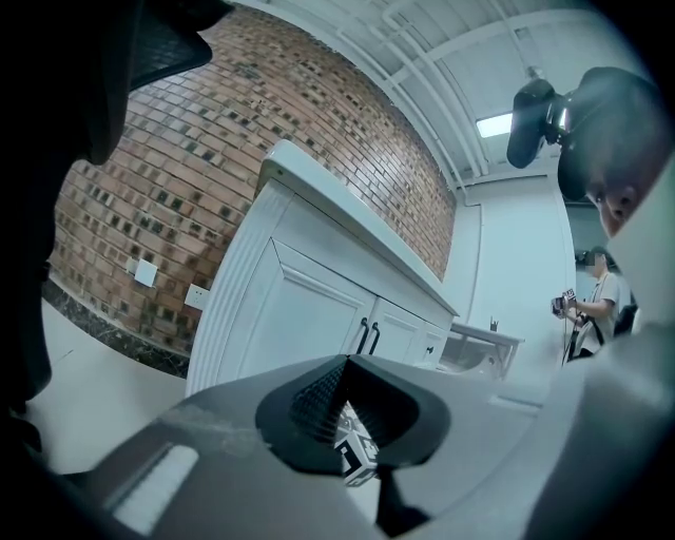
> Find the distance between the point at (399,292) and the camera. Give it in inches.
Along the camera's viewing axis, the point at (399,292) is 17.3 inches out.
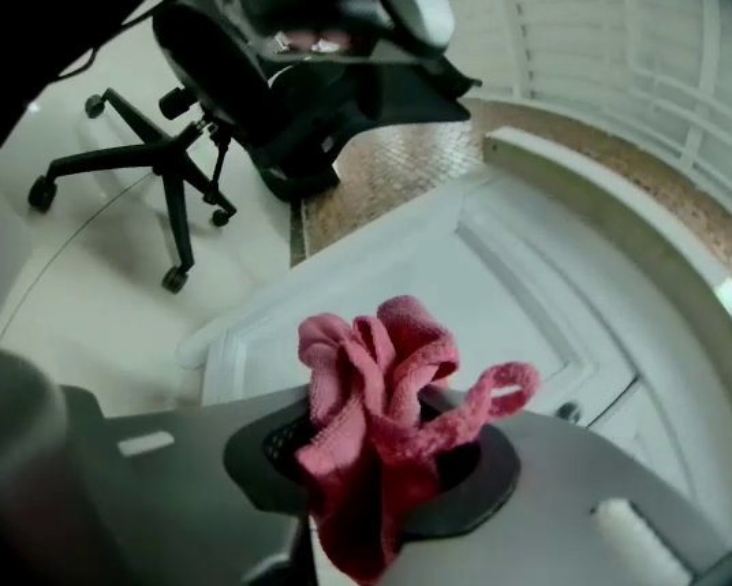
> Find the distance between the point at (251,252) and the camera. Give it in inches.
Along the camera's viewing axis, the point at (251,252) is 34.6 inches out.
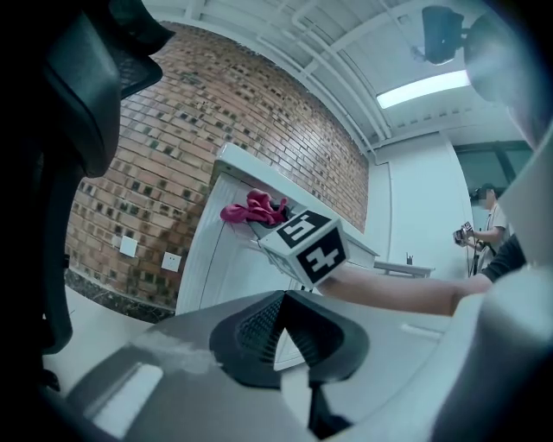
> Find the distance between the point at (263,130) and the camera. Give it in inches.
Along the camera's viewing axis, the point at (263,130) is 32.9 inches out.
